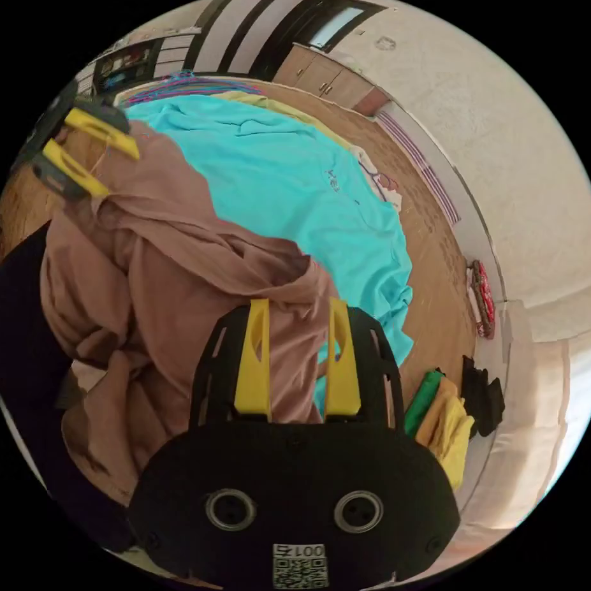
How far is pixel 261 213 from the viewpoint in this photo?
9.08 inches

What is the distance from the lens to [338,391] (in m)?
0.062

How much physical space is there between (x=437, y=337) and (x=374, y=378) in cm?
66.2

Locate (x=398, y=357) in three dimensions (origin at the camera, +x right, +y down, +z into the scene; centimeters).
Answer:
(19.1, 11.4, 28.7)

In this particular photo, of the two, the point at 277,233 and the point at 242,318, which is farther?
the point at 277,233

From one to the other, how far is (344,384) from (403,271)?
38.3cm

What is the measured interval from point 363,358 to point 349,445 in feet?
0.132

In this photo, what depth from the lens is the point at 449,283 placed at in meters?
0.743

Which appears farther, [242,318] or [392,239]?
[392,239]

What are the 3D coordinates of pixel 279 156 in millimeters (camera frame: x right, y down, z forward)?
(-29, -261, 279)

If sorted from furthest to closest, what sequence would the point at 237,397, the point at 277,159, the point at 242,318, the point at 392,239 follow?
1. the point at 392,239
2. the point at 277,159
3. the point at 242,318
4. the point at 237,397

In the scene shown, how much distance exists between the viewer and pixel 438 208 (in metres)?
1.148

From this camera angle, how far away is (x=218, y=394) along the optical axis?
6.0 centimetres

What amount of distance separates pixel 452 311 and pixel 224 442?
1.039m

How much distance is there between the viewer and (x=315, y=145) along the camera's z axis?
35.5 centimetres

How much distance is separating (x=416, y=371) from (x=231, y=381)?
51.8 cm

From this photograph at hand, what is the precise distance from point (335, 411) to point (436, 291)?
2.543 ft

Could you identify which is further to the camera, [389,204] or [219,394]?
[389,204]

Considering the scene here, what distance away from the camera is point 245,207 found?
22.1 cm

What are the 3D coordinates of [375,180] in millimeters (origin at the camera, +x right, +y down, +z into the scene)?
(244, -355, 456)

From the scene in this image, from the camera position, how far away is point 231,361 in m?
0.073

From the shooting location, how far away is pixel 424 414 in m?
0.318

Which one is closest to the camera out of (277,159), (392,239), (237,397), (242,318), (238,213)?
(237,397)
